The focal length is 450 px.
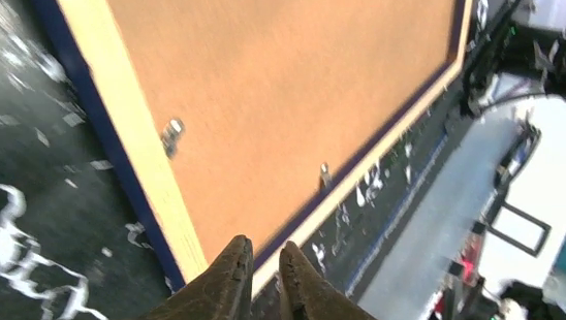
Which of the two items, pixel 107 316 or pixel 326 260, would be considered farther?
pixel 326 260

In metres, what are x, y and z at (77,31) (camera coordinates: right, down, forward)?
(-0.065, -0.041, 0.142)

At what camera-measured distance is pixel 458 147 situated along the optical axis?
1.951 feet

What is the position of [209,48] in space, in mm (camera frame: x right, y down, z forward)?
(-31, -47, 192)

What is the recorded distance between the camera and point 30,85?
0.144 metres

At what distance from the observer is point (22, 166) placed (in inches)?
5.89

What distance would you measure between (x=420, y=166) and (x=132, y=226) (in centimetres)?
37.5

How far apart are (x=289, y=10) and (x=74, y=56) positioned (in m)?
0.114

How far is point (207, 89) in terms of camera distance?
0.655ft

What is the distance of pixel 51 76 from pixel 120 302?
11.1cm

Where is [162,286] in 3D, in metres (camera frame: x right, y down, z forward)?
(-0.062, 0.066, 0.225)

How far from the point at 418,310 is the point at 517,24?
488mm

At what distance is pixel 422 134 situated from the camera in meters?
0.467

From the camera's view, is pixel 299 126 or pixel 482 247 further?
pixel 482 247

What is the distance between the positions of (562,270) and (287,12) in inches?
107.14

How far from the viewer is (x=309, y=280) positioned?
102mm

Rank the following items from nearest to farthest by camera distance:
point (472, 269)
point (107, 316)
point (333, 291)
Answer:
point (333, 291) < point (107, 316) < point (472, 269)

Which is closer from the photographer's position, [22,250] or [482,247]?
[22,250]

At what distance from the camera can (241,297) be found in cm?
9.7

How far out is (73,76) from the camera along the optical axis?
0.154 m

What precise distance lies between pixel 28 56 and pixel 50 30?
1.1cm

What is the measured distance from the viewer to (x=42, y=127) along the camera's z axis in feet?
0.496

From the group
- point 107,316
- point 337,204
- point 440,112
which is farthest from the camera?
point 440,112
